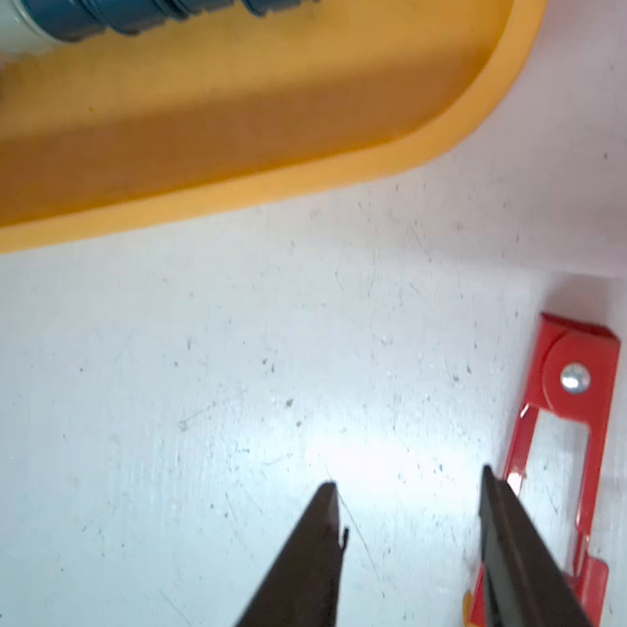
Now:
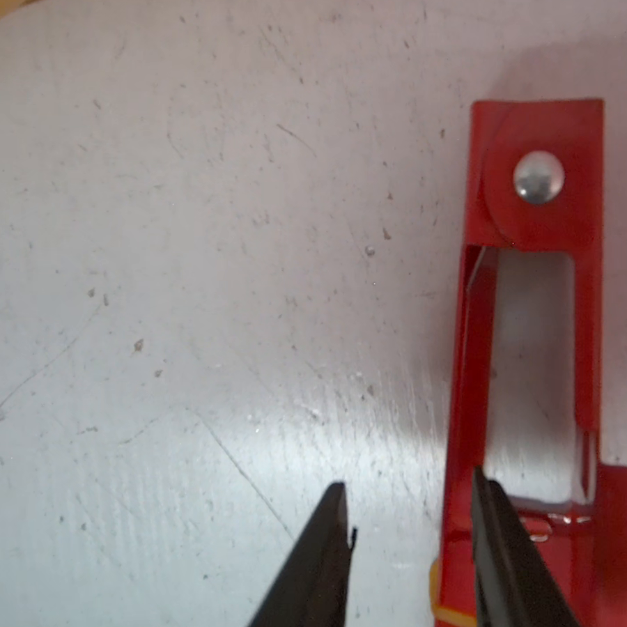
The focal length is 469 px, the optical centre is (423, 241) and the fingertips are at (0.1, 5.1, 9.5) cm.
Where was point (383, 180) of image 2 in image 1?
[473, 334]
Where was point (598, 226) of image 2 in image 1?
[608, 412]
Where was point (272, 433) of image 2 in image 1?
[368, 481]
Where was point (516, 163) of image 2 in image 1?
[563, 367]
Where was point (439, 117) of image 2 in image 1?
[516, 303]
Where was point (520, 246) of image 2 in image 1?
[558, 414]
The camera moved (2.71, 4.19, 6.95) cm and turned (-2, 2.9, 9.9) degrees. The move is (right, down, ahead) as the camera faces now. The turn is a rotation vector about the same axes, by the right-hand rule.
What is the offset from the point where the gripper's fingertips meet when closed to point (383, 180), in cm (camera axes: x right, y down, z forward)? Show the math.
Same point in image 1: (473, 334)
Lens distortion: small, but non-square pixels can throw off triangulation
Estimated depth ≈ 12.8 cm
Right of the camera ≈ -1.1 cm
Down from the camera ≈ -1.5 cm
Offset = (right, down, depth) - fingertips = (-1.1, -1.5, 12.8) - (0.1, 5.1, 9.5) = (-1.2, -6.6, 3.3) cm
Between the fingers? no
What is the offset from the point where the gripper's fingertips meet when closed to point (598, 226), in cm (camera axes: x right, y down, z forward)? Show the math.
Same point in image 1: (608, 412)
Lens distortion: small, but non-square pixels can throw off triangulation
Estimated depth ≈ 9.4 cm
Right of the camera = (x - centre x) * depth / focal length = (598 - 423) * 9.4 / 469 = 3.5 cm
Down from the camera = (y - centre y) * depth / focal length = (226 - 241) * 9.4 / 469 = -0.3 cm
Offset = (right, down, depth) - fingertips = (3.5, -0.3, 9.4) - (0.1, 5.1, 9.5) = (3.4, -5.4, -0.1) cm
Between the fingers? no
